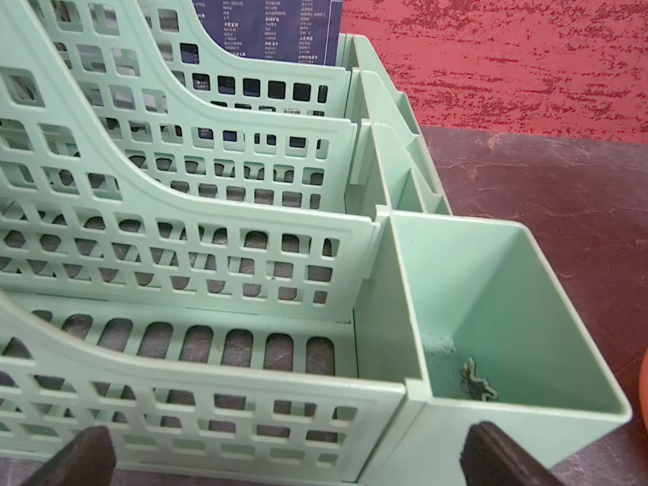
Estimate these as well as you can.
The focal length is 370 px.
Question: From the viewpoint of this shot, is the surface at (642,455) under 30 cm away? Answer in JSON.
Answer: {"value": true}

